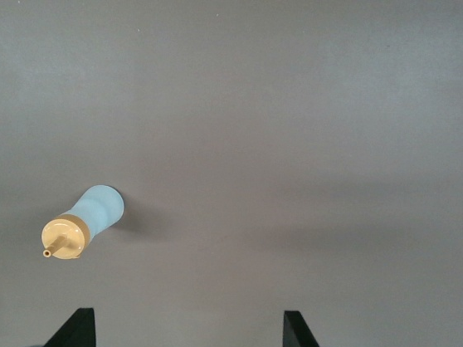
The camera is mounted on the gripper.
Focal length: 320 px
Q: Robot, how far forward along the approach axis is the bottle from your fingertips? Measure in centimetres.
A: 22.5 cm
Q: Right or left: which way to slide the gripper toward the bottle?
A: Left
